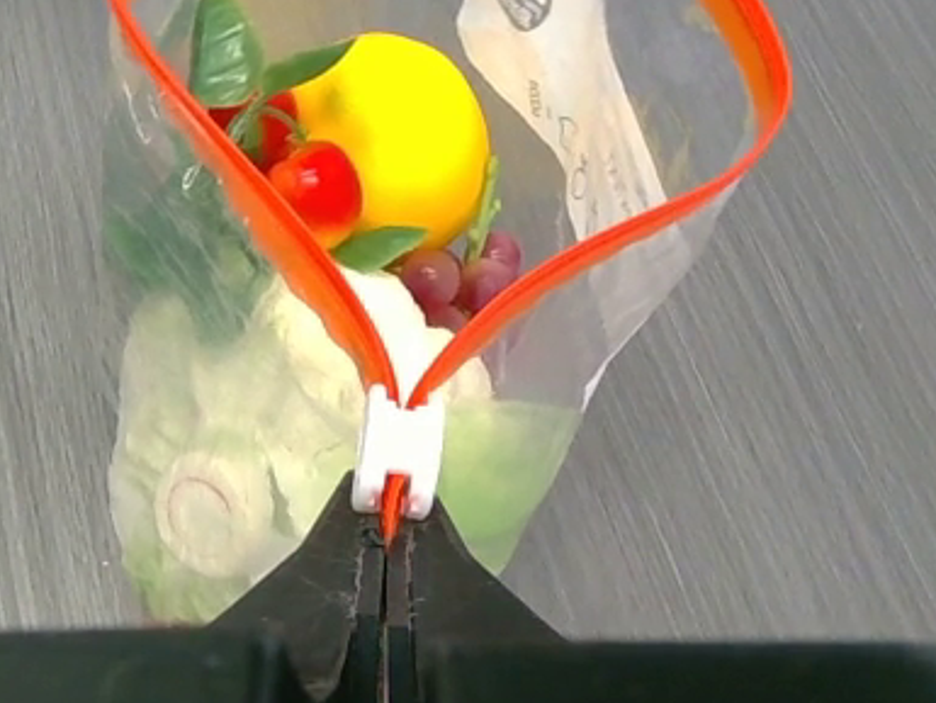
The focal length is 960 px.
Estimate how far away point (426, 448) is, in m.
0.122
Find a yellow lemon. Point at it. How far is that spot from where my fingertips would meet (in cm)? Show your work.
Where the fingertips would meet: pixel (389, 501), depth ≈ 14.9 cm
Yellow lemon: pixel (395, 100), depth ≈ 26.5 cm
Forward = object depth − fingertip depth = 26.5 − 14.9 = 11.6 cm
Right of the fingertips ≈ -0.1 cm
Down from the fingertips ≈ -9.7 cm
Distance = √(forward² + right² + down²) = √(11.6² + (-0.1)² + (-9.7)²) = 15.1 cm
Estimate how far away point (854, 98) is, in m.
0.552
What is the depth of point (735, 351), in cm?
45.7
